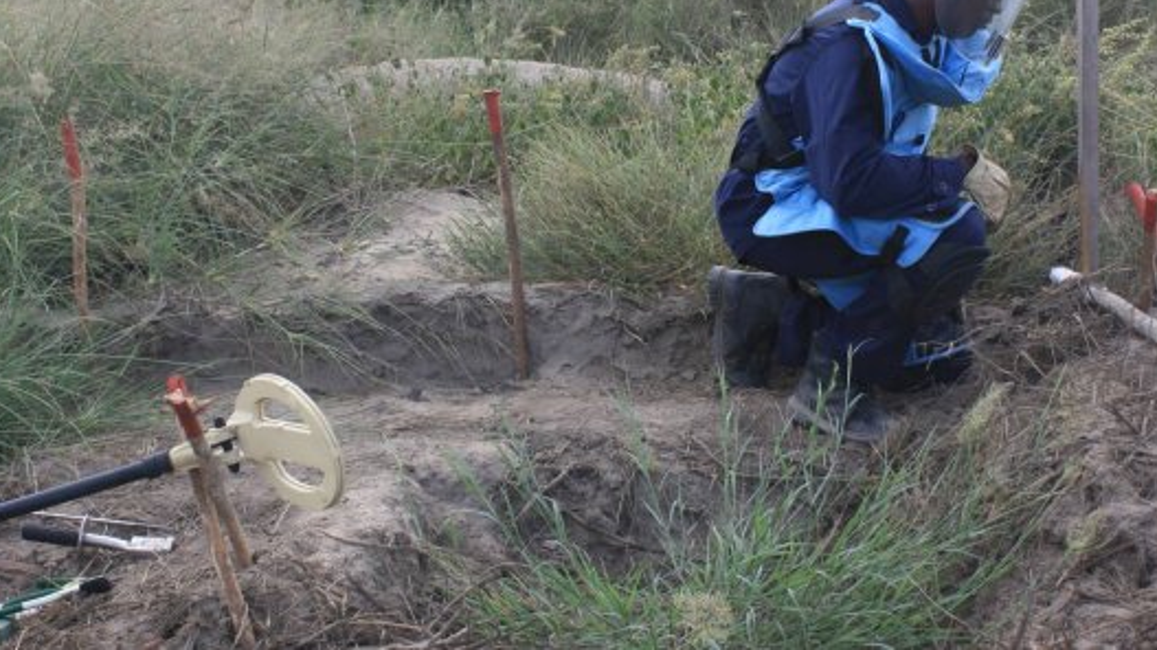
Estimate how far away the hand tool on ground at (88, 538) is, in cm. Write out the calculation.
Edge pixels: (20, 532), (175, 547)
True span ≈ 33.9 cm
Span in the image = √((175 − 20)² + (547 − 532)²) = 156 px
Focal length ≈ 1620 px
Depth = focal length × true span / span in the image = 1620 × 33.9 / 156 = 352.0 cm
